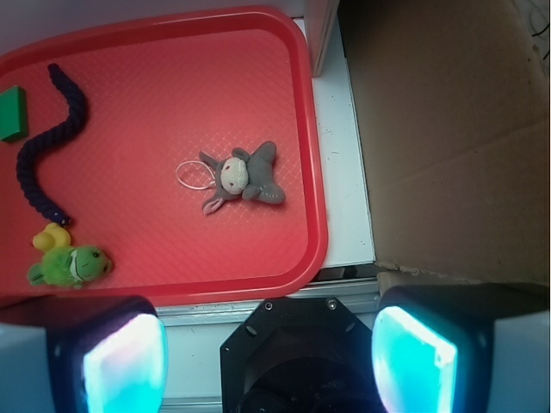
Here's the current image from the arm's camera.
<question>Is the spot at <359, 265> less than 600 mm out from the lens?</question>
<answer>Yep</answer>
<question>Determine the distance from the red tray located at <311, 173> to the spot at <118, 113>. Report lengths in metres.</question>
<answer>0.216 m</answer>
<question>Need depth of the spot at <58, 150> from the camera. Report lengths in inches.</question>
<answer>11.7 in</answer>
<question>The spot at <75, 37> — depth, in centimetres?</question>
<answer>30.3 cm</answer>
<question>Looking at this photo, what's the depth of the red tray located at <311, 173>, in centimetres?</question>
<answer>28.0 cm</answer>
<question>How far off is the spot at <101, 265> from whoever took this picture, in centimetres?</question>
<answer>27.0 cm</answer>
